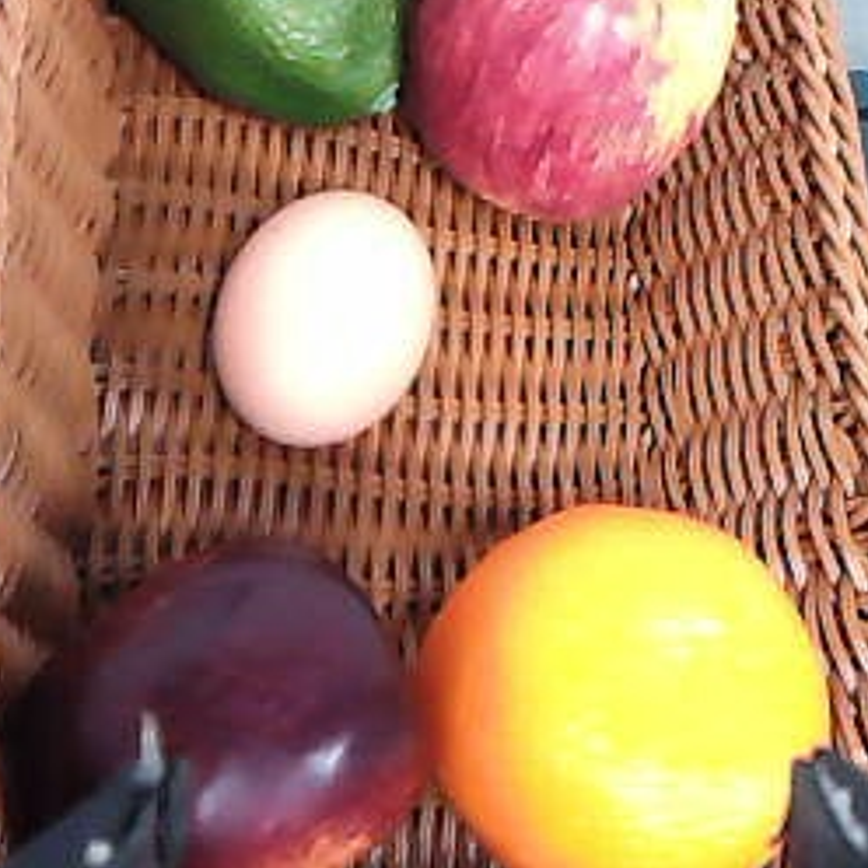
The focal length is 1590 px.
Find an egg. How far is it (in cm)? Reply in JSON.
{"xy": [327, 309], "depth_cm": 31.3}
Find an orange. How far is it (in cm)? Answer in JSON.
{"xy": [621, 687], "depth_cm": 27.8}
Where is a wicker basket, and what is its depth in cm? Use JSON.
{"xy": [684, 355], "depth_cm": 37.3}
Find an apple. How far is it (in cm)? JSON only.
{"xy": [575, 5], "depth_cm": 32.7}
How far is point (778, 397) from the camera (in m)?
0.35
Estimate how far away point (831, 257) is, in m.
0.35
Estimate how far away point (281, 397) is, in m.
0.31
